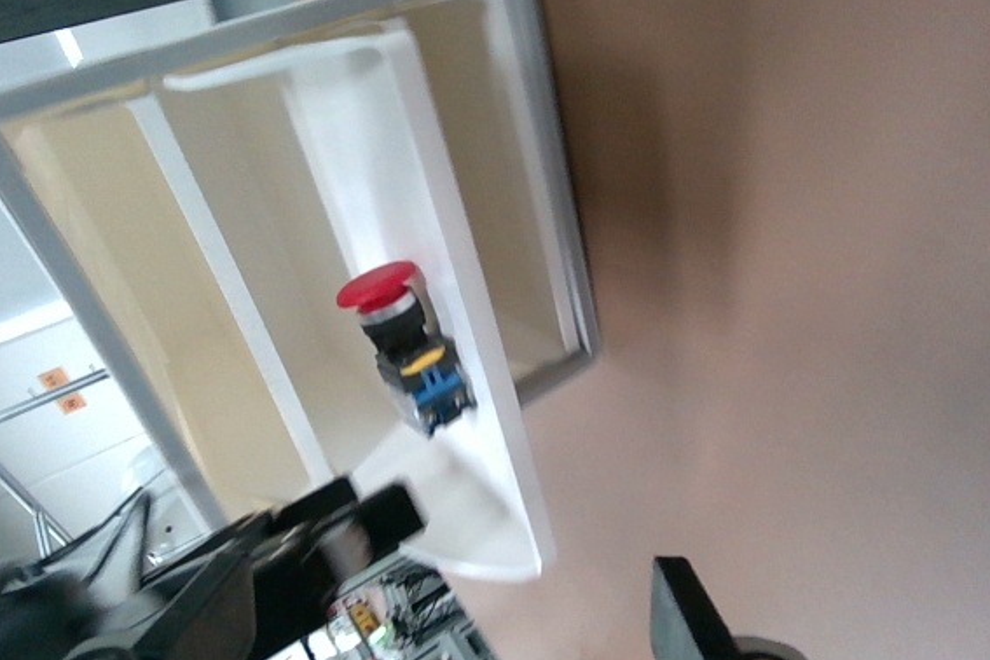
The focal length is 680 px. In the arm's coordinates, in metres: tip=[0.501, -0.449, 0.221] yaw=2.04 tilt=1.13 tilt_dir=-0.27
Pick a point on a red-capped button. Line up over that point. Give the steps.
Red-capped button: at (381, 285)
Spot straight below the gripper: (956, 244)
Offset right in the picture ≈ -0.153 m
Offset up in the picture ≈ -0.043 m
Picture right, in the arm's axes = (cos(yaw), sin(yaw)) = (cos(2.04), sin(2.04)) = (-0.452, 0.892)
Picture up, in the arm's axes = (-sin(yaw), cos(yaw)) = (-0.892, -0.452)
Move = offset right × picture right + offset up × picture up = -0.153 × (-0.452, 0.892) + (-0.043) × (-0.892, -0.452) = (0.108, -0.117) m
Goal = tip + move = (0.501, -0.449) + (0.108, -0.117) = (0.609, -0.566) m
Distance to move = √(0.108² + (-0.117)²) = 0.159 m
Lined up already (within 0.02 m)? 0.159 ≥ 0.02, so no
